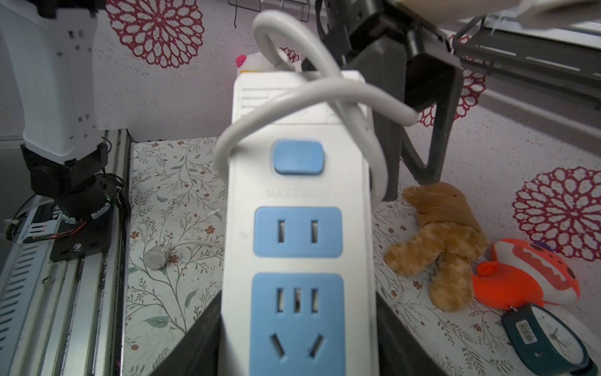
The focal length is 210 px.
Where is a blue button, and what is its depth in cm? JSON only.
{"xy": [297, 155], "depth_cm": 7.9}
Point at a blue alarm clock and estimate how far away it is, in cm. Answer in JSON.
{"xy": [547, 361], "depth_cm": 32.5}
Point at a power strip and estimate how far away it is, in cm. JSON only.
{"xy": [299, 293], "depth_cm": 7.4}
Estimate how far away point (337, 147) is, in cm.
8.1
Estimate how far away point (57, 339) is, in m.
0.269
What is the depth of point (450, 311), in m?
0.382
